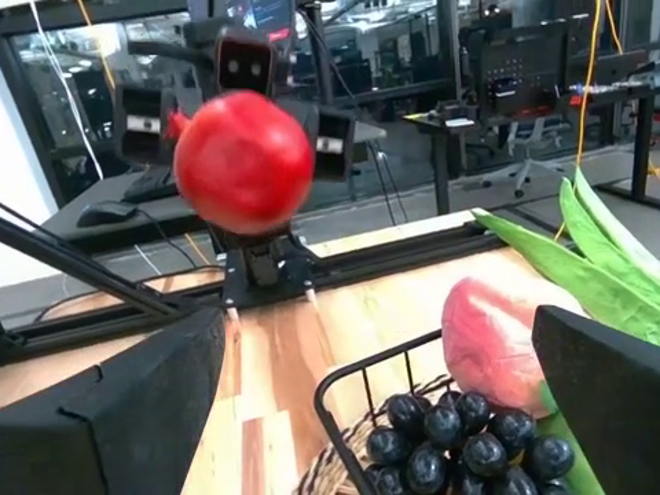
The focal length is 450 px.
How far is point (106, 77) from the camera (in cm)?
314.5
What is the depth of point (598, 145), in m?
3.58
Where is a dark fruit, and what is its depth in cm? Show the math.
Position in the image: (487, 461)
Edge pixels: (464, 455), (505, 455)
Apparent size = 505 − 464 = 41 px
Real size ≈ 1.7 cm
Depth = focal length × real size / apparent size = 450 × 1.7 / 41 = 18.7 cm
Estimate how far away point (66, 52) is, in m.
3.05
